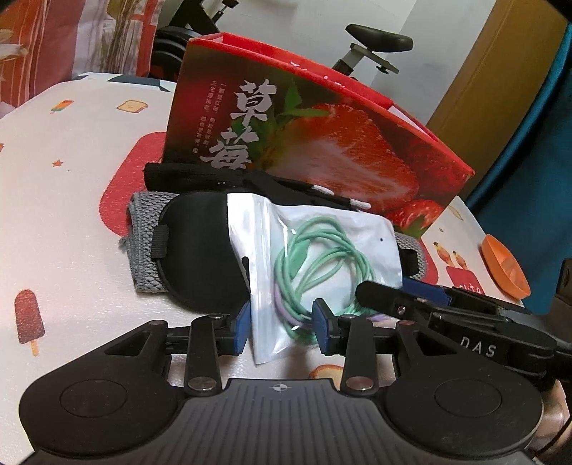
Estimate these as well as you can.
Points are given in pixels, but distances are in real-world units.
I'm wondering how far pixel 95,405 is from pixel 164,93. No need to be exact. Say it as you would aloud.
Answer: Forty-five centimetres
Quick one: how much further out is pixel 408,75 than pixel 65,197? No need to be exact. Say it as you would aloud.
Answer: Sixty-three centimetres
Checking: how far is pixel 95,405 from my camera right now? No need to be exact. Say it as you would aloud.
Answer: Four centimetres
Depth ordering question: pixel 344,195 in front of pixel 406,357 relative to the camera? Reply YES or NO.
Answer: NO
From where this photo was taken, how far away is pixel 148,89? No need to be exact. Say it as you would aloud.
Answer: Thirty-six centimetres
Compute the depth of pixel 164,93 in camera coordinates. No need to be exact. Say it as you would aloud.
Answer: Thirty-six centimetres
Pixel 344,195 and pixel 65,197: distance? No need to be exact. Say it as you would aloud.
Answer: Twenty-five centimetres
